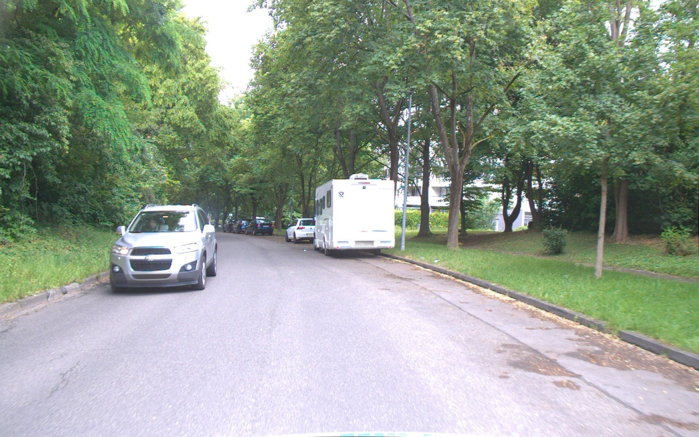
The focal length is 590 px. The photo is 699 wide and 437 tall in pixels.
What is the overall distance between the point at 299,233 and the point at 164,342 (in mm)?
27614

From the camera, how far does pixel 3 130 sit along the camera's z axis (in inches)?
489

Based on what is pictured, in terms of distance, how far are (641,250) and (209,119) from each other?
2570 centimetres

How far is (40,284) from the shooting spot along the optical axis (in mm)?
10919

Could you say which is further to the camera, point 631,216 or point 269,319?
point 631,216

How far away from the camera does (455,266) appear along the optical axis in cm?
1589

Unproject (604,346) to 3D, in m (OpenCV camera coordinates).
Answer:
(3.03, 1.52, 7.14)

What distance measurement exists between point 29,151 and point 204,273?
464 centimetres

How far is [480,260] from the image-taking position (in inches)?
678

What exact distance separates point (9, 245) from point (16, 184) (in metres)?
1.33

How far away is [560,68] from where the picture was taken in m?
12.1

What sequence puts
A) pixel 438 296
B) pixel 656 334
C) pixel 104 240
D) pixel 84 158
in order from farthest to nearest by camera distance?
pixel 104 240, pixel 84 158, pixel 438 296, pixel 656 334

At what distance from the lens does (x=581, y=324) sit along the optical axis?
8487 mm

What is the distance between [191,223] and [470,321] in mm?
7829

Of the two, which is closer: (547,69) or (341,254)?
(547,69)

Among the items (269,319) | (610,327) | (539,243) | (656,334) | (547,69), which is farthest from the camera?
(539,243)

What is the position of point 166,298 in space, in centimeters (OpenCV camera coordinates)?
(-354, 150, 1104)

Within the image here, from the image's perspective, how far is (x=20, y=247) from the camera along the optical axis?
44.1 ft

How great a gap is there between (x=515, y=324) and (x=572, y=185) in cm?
2358

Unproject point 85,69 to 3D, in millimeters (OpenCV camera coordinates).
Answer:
(-6539, -3351, 14245)

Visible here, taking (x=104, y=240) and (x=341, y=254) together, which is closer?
(x=104, y=240)

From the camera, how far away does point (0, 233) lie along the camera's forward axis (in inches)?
522

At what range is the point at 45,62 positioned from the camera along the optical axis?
12984 millimetres
